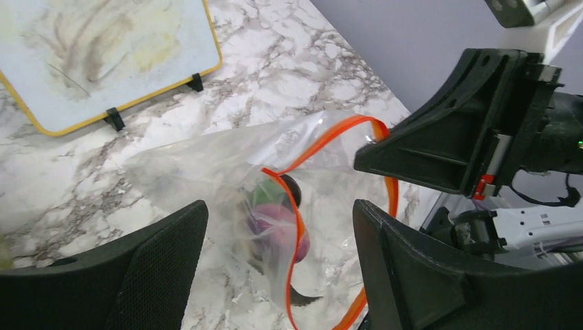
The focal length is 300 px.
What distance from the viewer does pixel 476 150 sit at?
0.203 meters

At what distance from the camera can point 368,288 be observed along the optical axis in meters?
0.121

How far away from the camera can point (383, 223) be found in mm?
107

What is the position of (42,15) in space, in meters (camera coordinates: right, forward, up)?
(-0.297, 0.349, 0.181)

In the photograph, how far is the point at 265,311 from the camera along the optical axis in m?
0.432

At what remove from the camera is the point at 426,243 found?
8.9 cm

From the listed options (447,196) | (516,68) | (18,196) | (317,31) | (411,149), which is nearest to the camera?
(516,68)

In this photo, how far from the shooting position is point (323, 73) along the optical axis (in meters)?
0.689

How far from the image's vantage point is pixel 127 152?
437mm

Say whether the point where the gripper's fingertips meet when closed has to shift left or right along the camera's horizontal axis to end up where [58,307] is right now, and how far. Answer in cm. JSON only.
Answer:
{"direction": "left", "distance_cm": 3.6}

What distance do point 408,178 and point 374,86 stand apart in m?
0.575

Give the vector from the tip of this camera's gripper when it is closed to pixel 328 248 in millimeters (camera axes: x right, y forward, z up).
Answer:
(66, 365, -119)

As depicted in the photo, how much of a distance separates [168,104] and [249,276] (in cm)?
30.9

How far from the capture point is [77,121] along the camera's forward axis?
397mm

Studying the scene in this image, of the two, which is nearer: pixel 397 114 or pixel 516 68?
pixel 516 68

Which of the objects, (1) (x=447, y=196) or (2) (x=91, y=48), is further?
(1) (x=447, y=196)

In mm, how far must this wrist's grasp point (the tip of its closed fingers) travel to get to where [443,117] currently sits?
138

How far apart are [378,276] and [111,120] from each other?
0.447m

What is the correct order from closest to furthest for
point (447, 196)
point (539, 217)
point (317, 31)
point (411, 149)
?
point (411, 149)
point (539, 217)
point (447, 196)
point (317, 31)

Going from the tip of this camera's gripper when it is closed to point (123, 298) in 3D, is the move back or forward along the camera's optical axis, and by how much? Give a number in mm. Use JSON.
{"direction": "back", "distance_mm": 75}

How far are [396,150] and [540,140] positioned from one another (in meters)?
0.091

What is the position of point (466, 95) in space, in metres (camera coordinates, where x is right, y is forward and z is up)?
(0.113, 0.194, 0.048)

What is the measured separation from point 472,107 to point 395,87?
0.652 metres

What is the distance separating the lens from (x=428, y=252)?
80mm

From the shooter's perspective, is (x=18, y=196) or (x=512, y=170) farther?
(x=18, y=196)

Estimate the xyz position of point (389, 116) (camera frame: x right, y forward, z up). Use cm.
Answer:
(23.3, 72.6, 12.8)

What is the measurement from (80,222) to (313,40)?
1.989 feet
